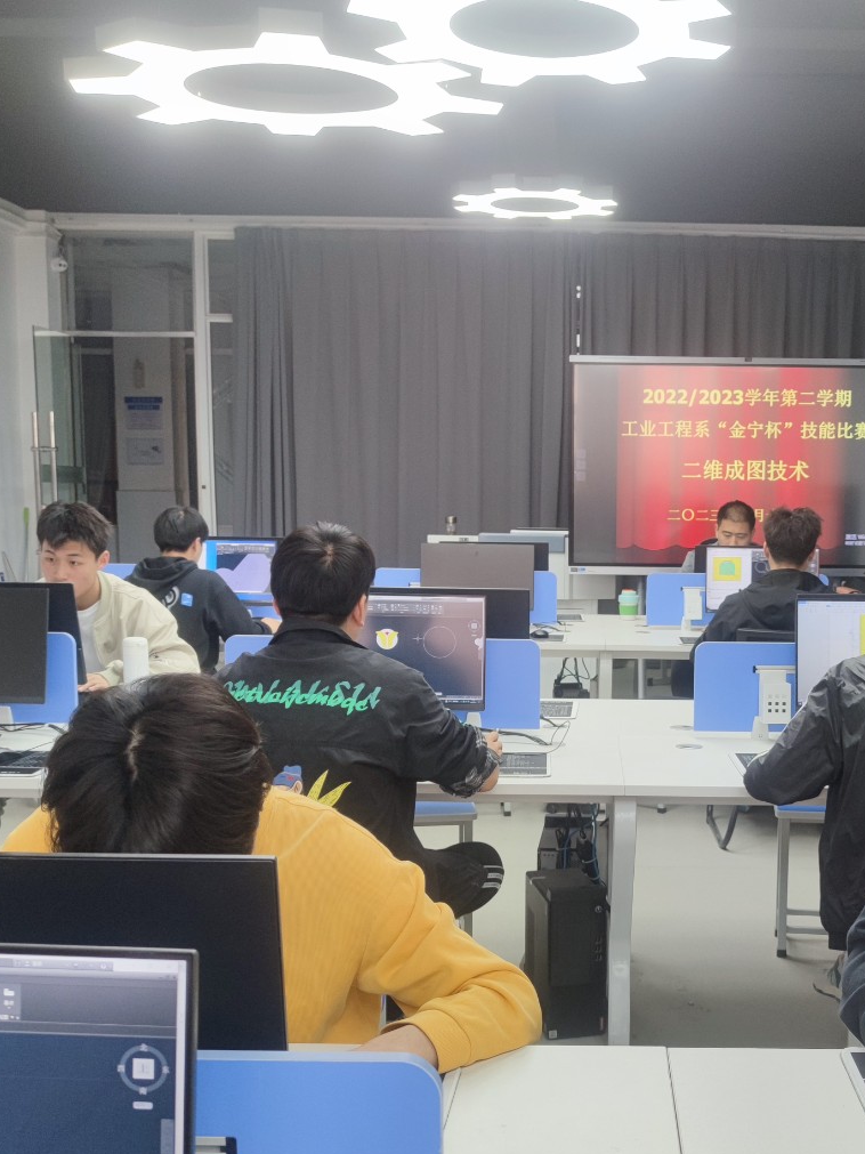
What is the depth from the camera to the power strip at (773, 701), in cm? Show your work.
Edge pixels: (775, 665), (772, 738)
True size across the view ≈ 18.9 cm
Size in pixels = √((775 − 772)² + (738 − 665)²) = 73 px
Focal length ≈ 1270 px
Depth = focal length × true size ÷ size in pixels = 1270 × 18.9 ÷ 73 = 328.8 cm
